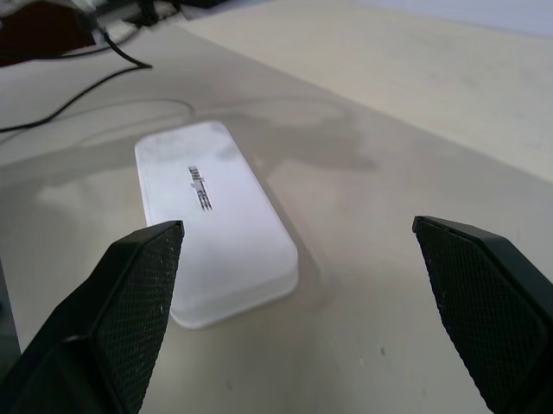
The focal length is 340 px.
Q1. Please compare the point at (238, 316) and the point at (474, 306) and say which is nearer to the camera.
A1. the point at (474, 306)

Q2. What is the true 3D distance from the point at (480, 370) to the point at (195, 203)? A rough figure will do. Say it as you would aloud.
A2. twenty-two centimetres

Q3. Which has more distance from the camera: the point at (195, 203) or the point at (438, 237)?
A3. the point at (195, 203)

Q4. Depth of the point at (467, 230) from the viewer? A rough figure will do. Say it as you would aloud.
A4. eight centimetres

